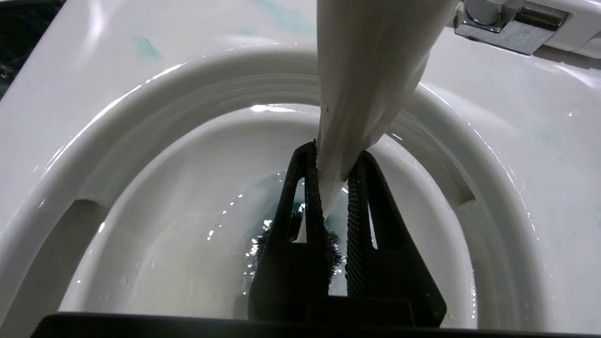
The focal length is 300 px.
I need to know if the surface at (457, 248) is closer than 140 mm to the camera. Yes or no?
no
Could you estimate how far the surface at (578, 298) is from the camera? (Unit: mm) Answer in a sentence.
Looking through the camera, the surface at (578, 298) is about 168 mm away.
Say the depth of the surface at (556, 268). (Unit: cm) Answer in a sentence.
The distance from the camera to the surface at (556, 268) is 17.2 cm.
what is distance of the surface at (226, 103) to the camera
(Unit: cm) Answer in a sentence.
The camera sees the surface at (226, 103) at a depth of 23.8 cm.
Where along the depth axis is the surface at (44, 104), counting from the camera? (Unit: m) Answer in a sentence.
Along the camera's viewing axis, the surface at (44, 104) is 0.177 m out.
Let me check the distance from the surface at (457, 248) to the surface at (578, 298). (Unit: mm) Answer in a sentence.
The estimated distance from the surface at (578, 298) to the surface at (457, 248) is 74 mm.
